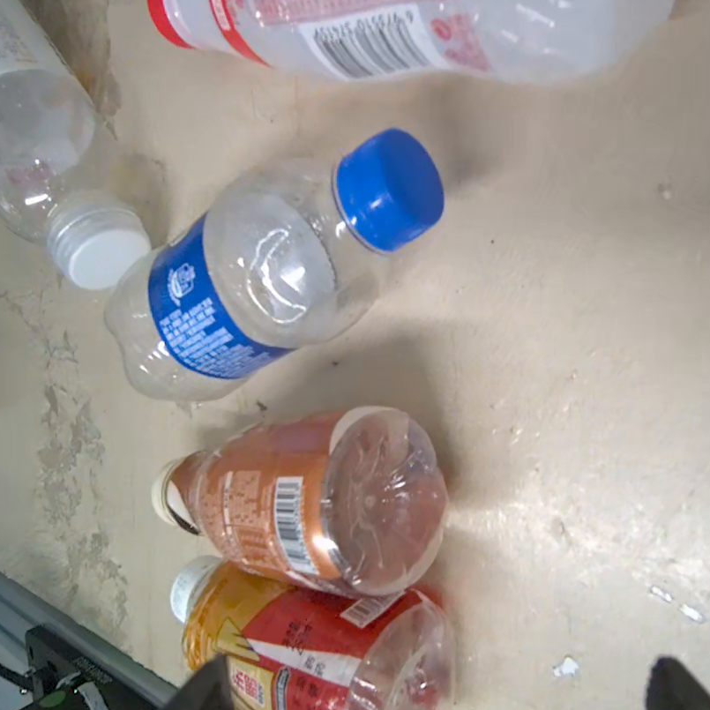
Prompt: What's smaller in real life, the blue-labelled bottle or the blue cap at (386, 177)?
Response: The blue cap.

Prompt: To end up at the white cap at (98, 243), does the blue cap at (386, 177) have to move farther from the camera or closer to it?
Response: Farther.

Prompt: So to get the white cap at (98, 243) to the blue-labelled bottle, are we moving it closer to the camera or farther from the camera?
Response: Closer.

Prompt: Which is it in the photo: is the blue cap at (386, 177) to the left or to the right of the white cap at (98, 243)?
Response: Right.

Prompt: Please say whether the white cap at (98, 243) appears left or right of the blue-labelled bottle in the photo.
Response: Left.

